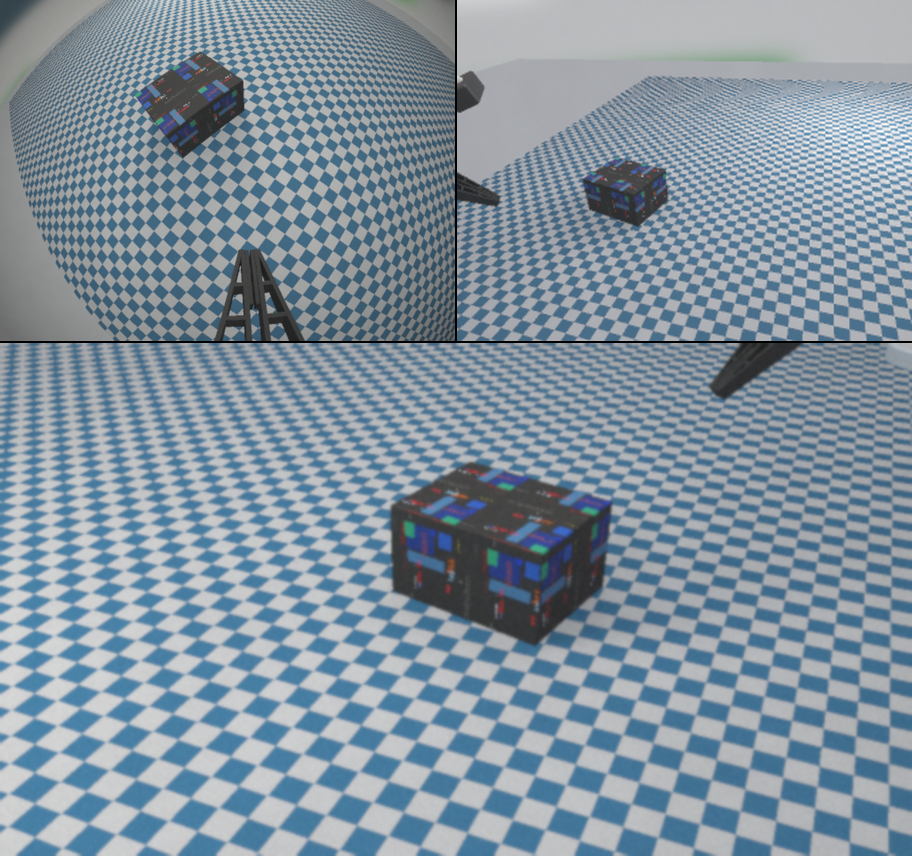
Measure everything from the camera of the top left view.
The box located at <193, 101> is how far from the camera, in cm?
19.8 centimetres
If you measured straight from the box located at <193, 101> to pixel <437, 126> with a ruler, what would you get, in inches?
17.5 inches
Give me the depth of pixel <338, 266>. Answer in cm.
18.4 centimetres
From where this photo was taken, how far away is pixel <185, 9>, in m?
0.383 metres
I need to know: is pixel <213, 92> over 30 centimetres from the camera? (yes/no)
no
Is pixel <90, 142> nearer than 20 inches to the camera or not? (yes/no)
yes
